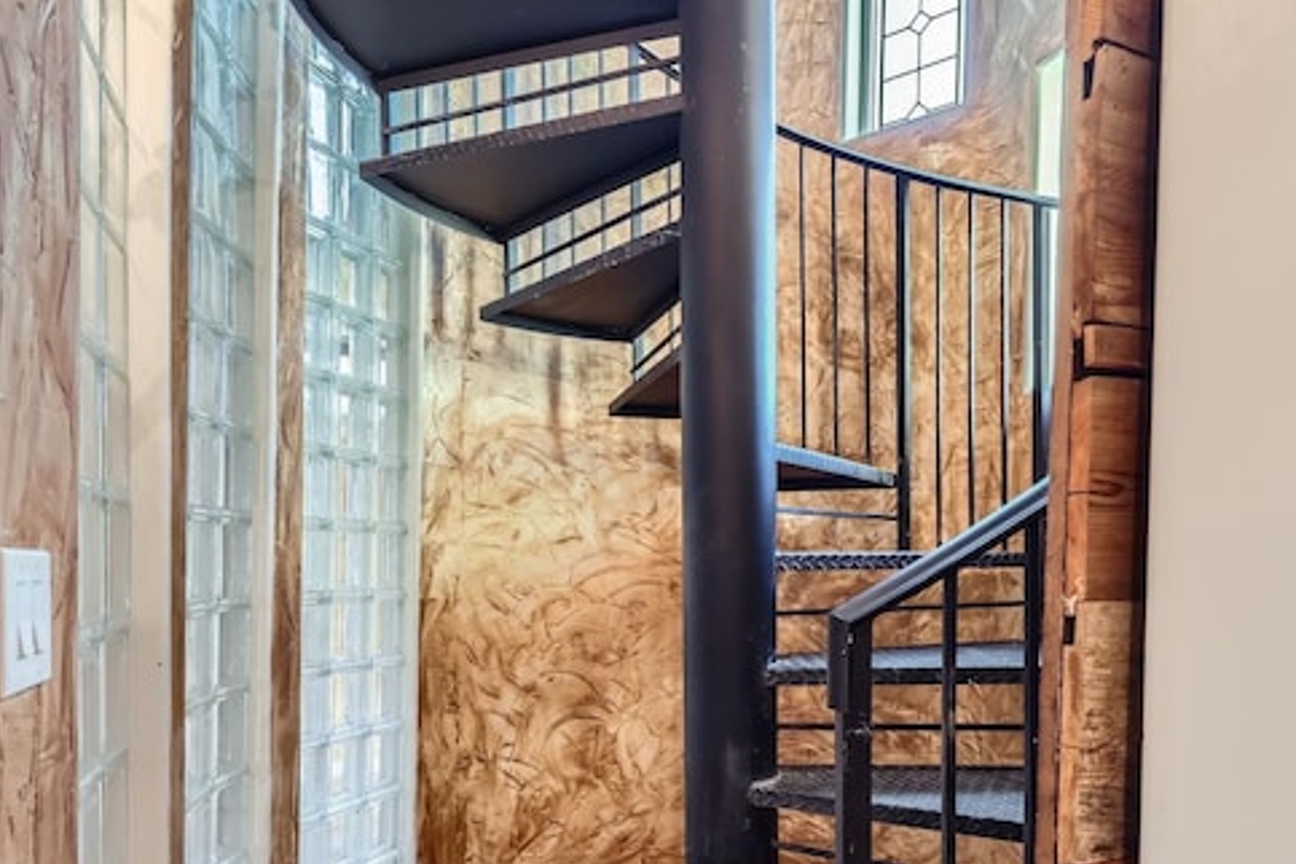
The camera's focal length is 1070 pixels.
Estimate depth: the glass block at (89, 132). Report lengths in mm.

Somewhere near 1304 mm.

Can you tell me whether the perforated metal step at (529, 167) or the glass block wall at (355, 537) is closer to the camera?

It's the perforated metal step.

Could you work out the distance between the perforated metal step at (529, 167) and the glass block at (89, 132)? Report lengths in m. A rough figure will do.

My estimate is 0.76 m.

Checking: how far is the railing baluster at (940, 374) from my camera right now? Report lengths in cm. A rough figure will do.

The camera is 250 cm from the railing baluster at (940, 374).

